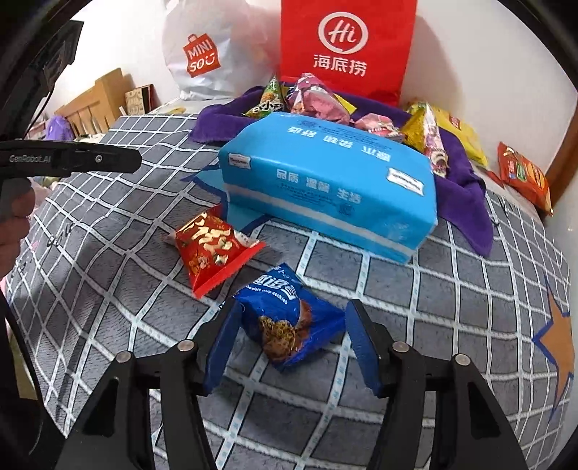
<question>Please report the distance between the lens and the big blue tissue pack located at (325, 181).
A. 0.129 metres
B. 0.091 metres</question>
<answer>A</answer>
<question>Tell me the distance from the viewpoint to the point at (311, 358).
A. 0.170 metres
B. 0.113 metres
C. 0.075 metres
D. 0.050 metres</question>
<answer>B</answer>
<question>How far does the point at (382, 332) lie from the point of view of this shot?
A. 0.080 metres
B. 0.054 metres</question>
<answer>A</answer>
<question>Quick one: depth of the blue cookie packet located at (289, 318)?
A. 0.107 metres
B. 0.203 metres
C. 0.030 metres
D. 0.056 metres</question>
<answer>A</answer>
<question>So which is further, the red snack packet located at (213, 249) or the purple towel located at (466, 169)?
A. the purple towel
B. the red snack packet</question>
<answer>A</answer>
